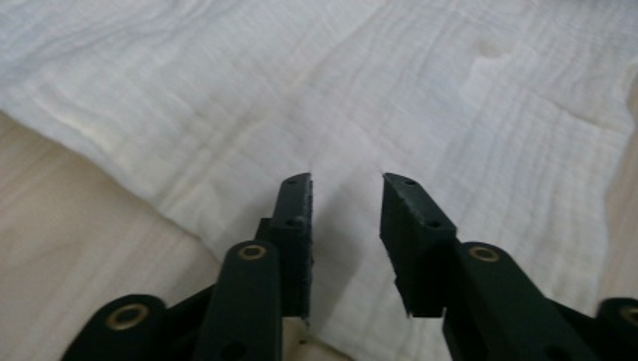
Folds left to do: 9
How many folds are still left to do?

9 folds

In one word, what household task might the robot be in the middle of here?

Folding

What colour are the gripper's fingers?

Black

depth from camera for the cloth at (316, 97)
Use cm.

About 14.9 cm.

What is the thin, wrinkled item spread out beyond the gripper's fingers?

It is a piece of cloth.

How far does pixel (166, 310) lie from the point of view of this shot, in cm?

About 6.0 cm.

